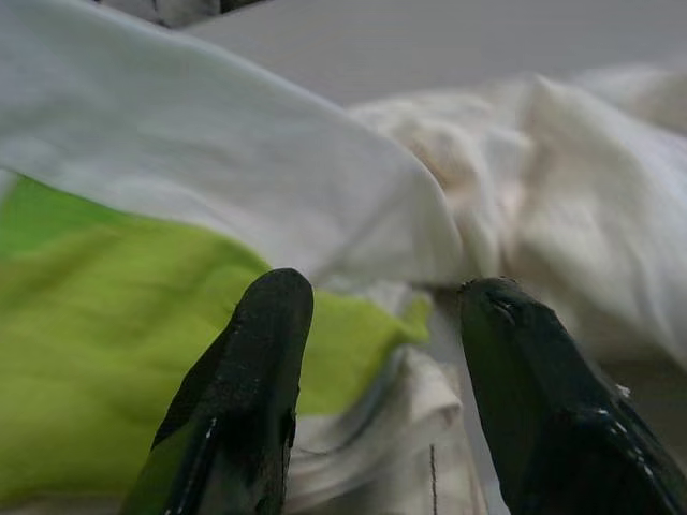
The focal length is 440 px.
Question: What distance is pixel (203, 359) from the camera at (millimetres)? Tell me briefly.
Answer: Seen from the camera, pixel (203, 359) lies at a depth of 67 mm.

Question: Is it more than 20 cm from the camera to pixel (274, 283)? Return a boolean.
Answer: false

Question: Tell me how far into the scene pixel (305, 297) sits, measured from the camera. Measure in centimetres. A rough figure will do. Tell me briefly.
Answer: In this image, the depth of pixel (305, 297) is roughly 9 cm.

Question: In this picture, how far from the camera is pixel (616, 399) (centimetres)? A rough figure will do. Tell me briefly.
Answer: Seen from the camera, pixel (616, 399) lies at a depth of 6 cm.

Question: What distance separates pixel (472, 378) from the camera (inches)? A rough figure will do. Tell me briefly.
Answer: Pixel (472, 378) is at a depth of 3 in.

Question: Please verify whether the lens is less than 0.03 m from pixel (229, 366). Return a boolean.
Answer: false

